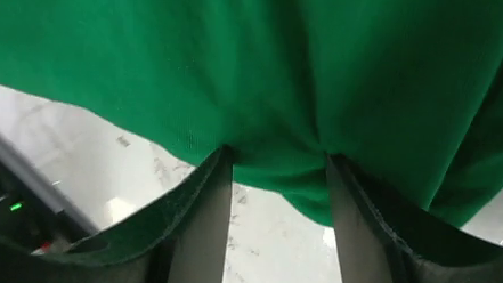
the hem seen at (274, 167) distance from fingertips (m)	0.005
